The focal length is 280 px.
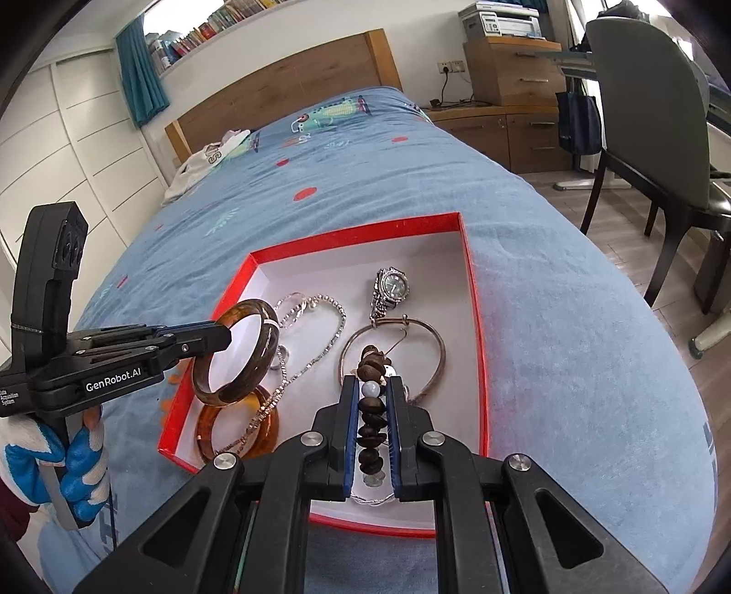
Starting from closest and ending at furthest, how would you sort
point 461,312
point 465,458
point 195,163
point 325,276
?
1. point 465,458
2. point 461,312
3. point 325,276
4. point 195,163

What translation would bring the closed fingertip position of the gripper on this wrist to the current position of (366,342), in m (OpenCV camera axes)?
(-0.005, -0.015, 0.064)

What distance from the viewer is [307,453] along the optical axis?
0.225 ft

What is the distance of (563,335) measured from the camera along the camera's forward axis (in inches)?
5.89

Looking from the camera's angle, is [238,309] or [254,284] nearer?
[238,309]

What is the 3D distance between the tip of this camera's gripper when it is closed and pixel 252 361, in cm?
6.5

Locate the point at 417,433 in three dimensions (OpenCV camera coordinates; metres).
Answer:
(0.014, 0.037, 0.079)

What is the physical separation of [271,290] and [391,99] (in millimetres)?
1264

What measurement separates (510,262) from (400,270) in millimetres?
90

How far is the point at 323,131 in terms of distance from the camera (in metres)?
0.960

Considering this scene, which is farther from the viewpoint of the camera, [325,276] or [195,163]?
[195,163]

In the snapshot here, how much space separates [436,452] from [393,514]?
0.260 feet

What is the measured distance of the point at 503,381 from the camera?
14.3 cm

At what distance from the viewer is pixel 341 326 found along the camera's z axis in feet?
0.692

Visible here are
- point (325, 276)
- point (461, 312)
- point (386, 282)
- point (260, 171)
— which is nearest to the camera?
point (461, 312)

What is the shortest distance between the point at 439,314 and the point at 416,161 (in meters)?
0.353

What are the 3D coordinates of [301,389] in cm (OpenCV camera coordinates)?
(-4.9, 5.4, 18.4)

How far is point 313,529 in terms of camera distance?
0.113 m

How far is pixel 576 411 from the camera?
116mm

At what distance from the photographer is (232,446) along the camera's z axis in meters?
0.164

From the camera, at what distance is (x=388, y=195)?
1.099 ft

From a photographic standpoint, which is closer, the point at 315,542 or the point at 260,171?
the point at 315,542

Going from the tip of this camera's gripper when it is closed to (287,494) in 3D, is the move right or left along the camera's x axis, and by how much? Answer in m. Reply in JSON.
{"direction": "left", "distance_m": 0.020}

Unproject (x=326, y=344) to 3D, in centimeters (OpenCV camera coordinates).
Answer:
(-3.4, 2.4, 20.4)

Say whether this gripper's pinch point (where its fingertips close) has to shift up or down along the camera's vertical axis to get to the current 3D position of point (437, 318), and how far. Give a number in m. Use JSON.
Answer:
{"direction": "up", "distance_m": 0.032}

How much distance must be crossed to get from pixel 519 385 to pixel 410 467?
10.1cm

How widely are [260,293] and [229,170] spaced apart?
106.7cm
